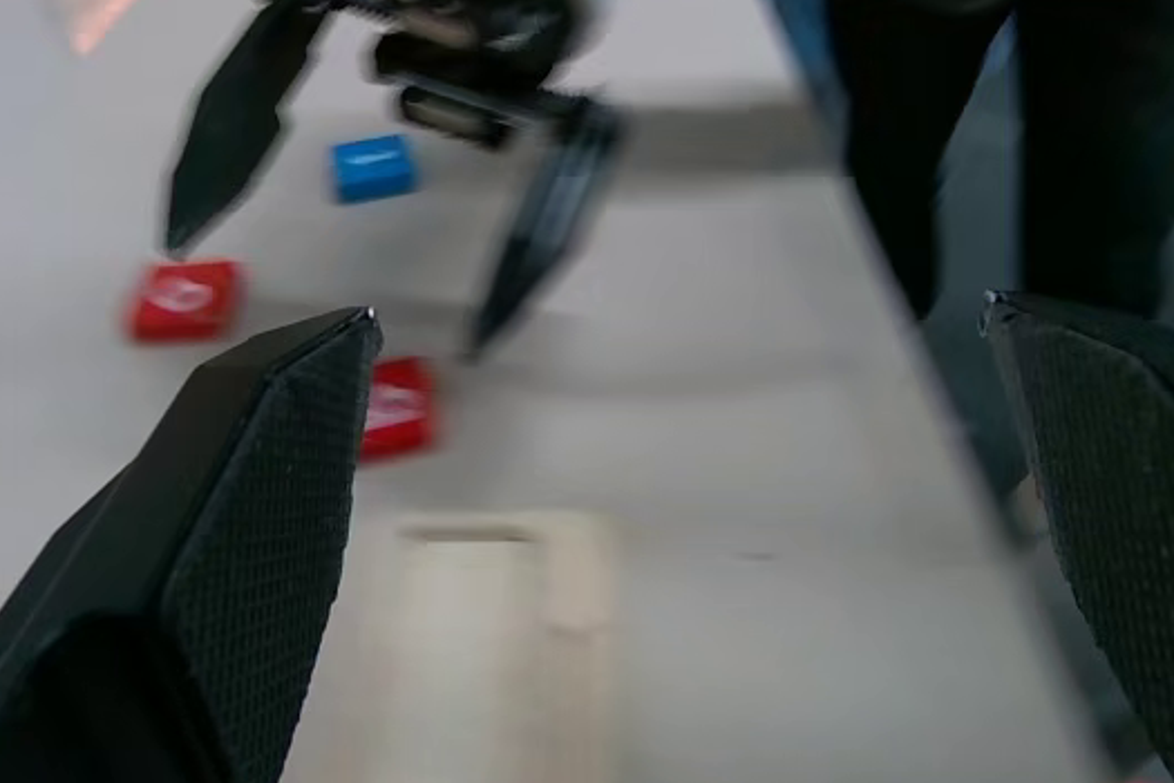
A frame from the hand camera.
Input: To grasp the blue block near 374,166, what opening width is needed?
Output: ~2.9 centimeters
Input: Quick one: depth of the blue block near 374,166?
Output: ~32.7 centimeters
